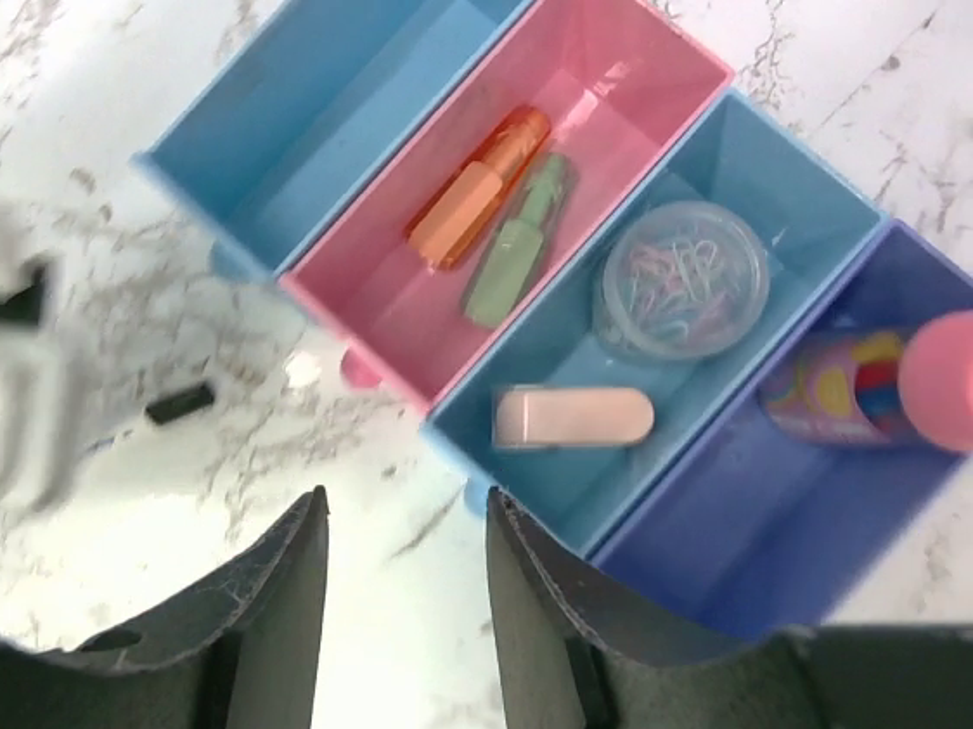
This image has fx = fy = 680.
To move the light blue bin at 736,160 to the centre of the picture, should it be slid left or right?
left

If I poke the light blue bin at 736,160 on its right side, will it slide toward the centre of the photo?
yes

